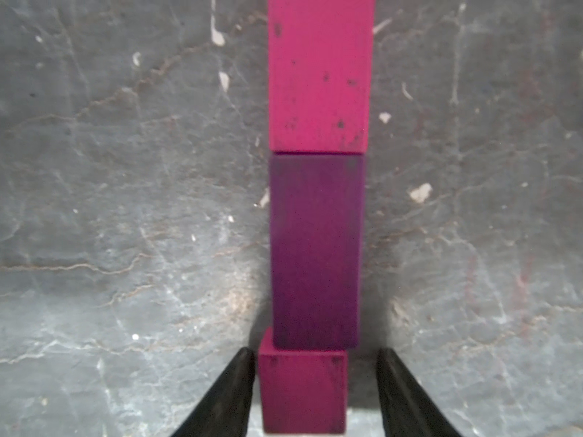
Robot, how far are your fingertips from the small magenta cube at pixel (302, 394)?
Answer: 1.4 centimetres.
